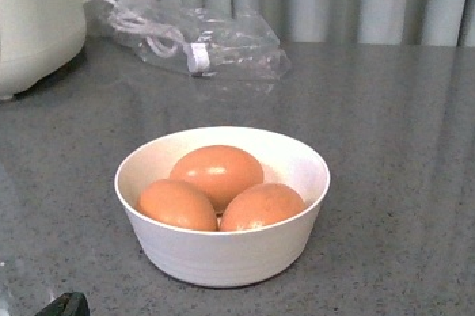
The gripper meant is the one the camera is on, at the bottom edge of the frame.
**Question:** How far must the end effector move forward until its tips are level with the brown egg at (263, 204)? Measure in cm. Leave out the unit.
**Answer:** 16.5

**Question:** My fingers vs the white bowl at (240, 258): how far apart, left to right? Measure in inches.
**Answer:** left: 0.6

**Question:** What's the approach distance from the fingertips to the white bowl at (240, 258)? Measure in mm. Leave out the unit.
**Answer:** 141

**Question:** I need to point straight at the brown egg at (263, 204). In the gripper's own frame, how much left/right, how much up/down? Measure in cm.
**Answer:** left: 0.4, down: 7.8

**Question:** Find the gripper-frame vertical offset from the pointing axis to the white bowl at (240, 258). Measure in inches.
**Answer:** down: 3.8

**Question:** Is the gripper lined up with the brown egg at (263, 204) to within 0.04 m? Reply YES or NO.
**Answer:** NO

